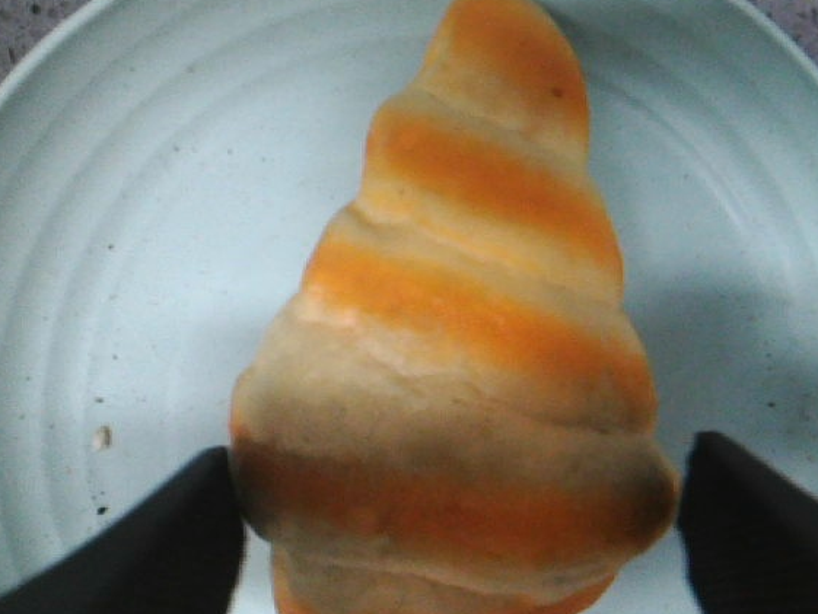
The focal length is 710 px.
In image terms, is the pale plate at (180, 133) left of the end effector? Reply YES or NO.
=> YES
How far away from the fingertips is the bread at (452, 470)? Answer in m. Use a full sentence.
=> Right now, the bread at (452, 470) is 0.009 meters from the gripper tips.
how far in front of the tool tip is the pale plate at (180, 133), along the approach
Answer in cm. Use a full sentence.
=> The forward offset of the pale plate at (180, 133) from the gripper's fingertips along the gripper's pointing direction is 5.0 centimeters.
